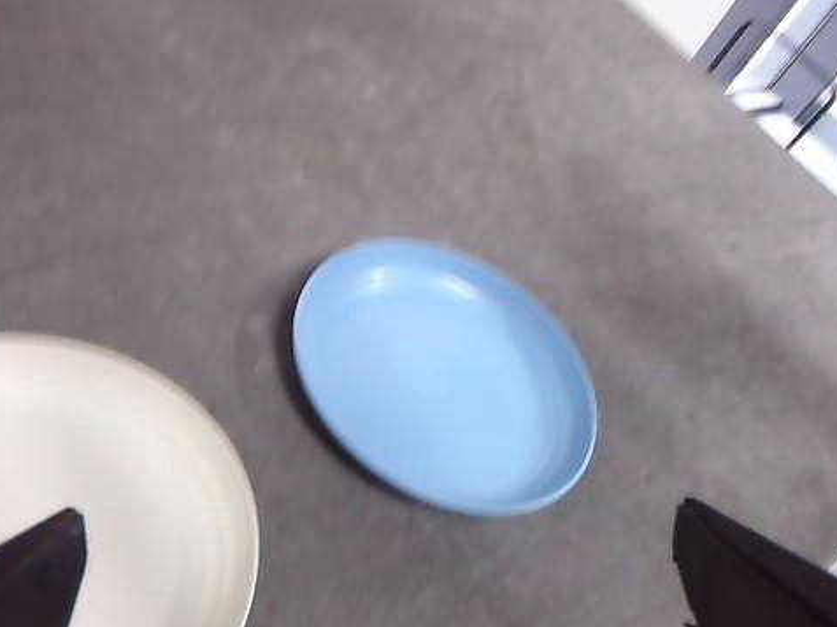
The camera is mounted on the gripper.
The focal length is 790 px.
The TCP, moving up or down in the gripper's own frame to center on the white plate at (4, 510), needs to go 13 centimetres down.
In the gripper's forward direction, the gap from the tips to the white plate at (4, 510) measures 20 centimetres.
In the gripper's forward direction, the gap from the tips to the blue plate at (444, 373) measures 36 centimetres.
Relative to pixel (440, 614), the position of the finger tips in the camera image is higher.
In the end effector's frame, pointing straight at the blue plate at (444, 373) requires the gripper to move down.
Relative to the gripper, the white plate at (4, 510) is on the left.
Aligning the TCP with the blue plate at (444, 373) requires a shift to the right.
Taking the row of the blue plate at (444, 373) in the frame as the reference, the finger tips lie below it.
